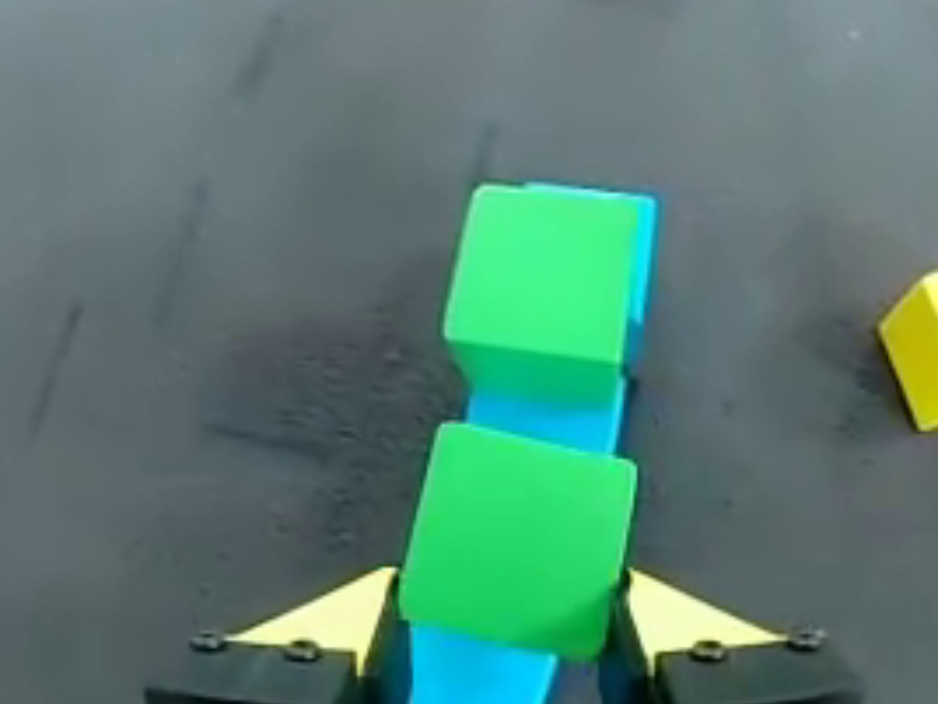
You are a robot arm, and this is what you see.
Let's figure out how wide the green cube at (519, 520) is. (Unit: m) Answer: 0.031 m.
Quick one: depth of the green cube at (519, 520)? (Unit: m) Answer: 0.104 m.
